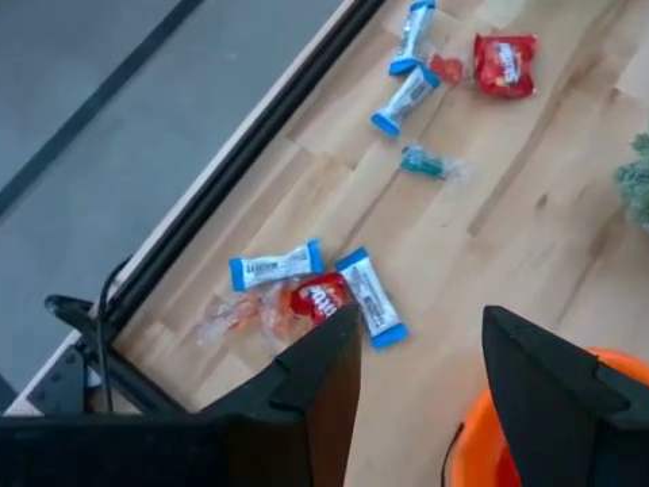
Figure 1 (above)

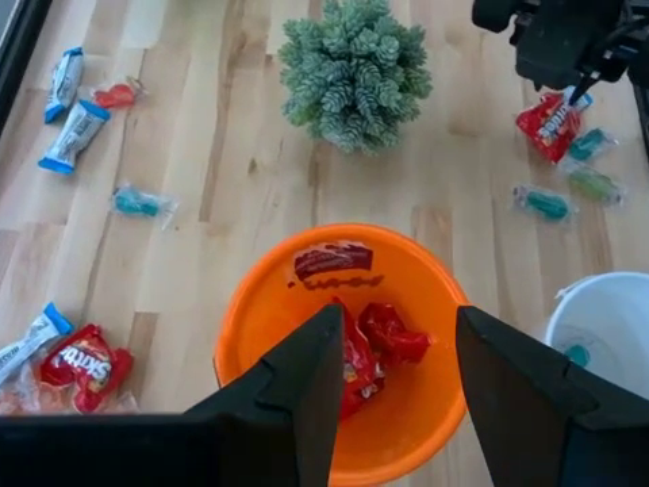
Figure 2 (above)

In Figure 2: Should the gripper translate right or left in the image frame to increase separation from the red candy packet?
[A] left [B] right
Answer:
B
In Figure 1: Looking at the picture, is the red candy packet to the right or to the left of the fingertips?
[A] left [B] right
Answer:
B
